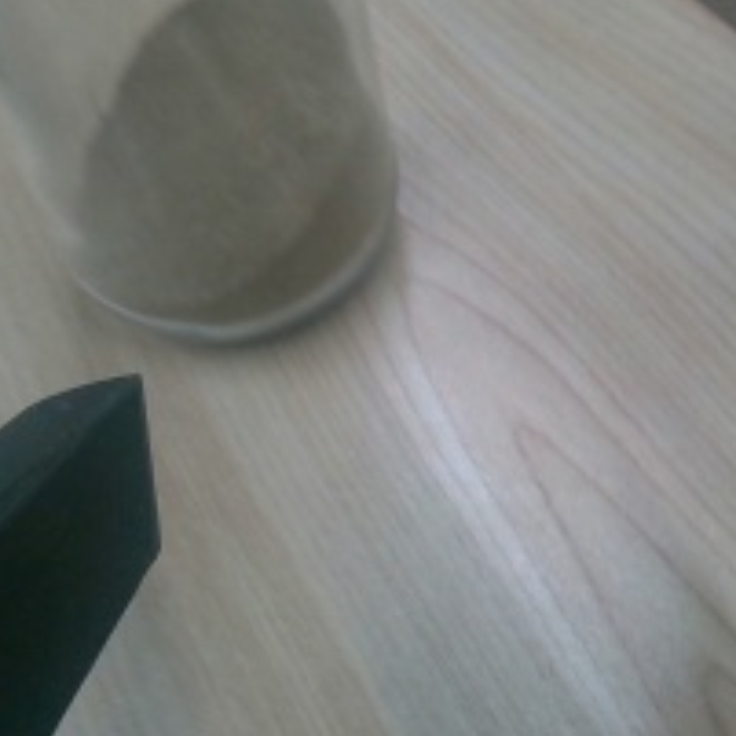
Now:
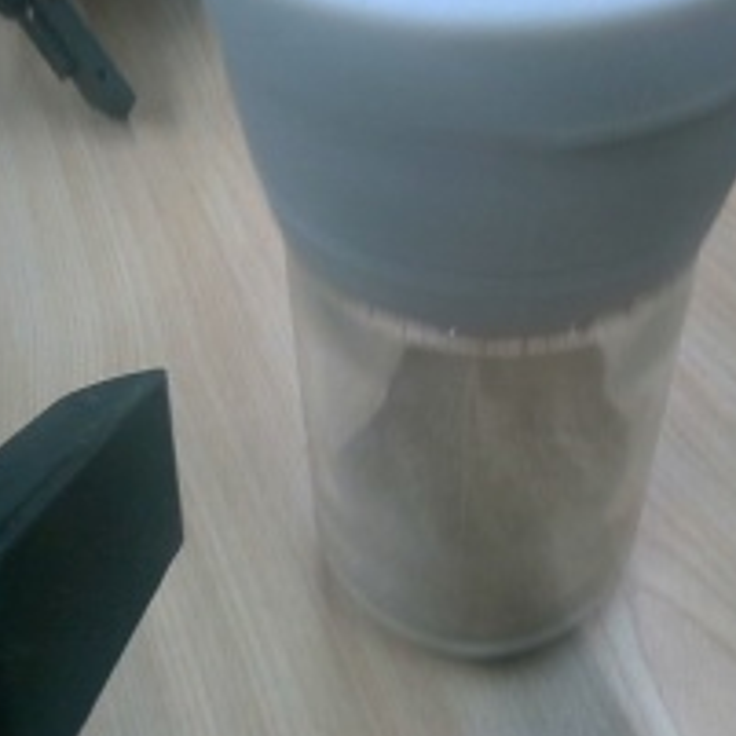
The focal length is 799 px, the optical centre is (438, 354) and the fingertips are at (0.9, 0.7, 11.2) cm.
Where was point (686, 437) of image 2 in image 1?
[470, 137]
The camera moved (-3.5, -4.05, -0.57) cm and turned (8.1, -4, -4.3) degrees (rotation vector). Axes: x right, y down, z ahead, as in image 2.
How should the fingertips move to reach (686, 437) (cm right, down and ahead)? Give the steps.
Same point in image 1: (470, 137)
Lens distortion: small
With the camera's turn undone = (470, 137) rotated by (-8.1, 4, 4.3) degrees = (536, 259)
Shift in y = 259 - 437 = -178 px
Pixels from centre = 259 - 354 = -95 px
Depth = (focal length · move down - pixels from centre · move ahead) / shift = (799 · (-4.05) - (-95) · (-0.57)) / (-178) = (-3235.95 - 54.15) / (-178) = -3290.1 / (-178) = 18.5 cm
Right of the camera = (x - centre x) · depth / focal length = (686 - 438) · 18.5 / 799 = 5.7 cm
Down from the camera = (y - centre y) · depth / focal length = (437 - 354) · 18.5 / 799 = 1.9 cm
Offset = (right, down, depth) - fingertips = (5.7, 1.9, 18.5) - (0.9, 0.7, 11.2) = (4.8, 1.2, 7.3) cm
Between the fingers? no
